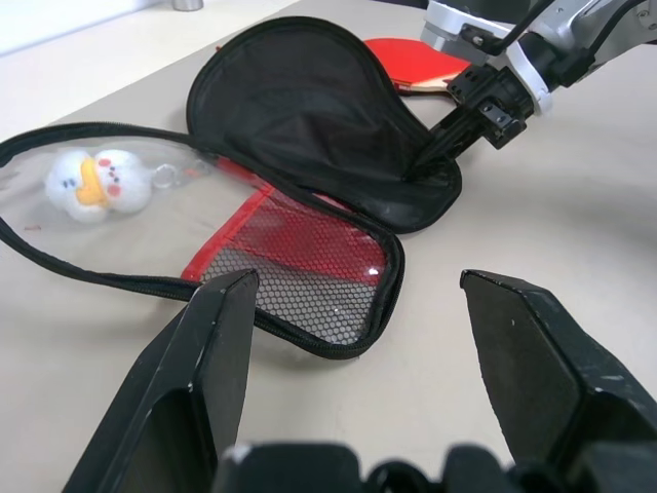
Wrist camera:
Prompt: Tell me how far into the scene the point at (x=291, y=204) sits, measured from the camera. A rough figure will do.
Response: 12 inches

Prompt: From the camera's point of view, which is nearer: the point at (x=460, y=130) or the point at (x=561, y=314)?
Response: The point at (x=561, y=314)

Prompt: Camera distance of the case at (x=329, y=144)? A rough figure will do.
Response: 14 inches

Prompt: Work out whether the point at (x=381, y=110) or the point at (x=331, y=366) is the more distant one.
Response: The point at (x=381, y=110)

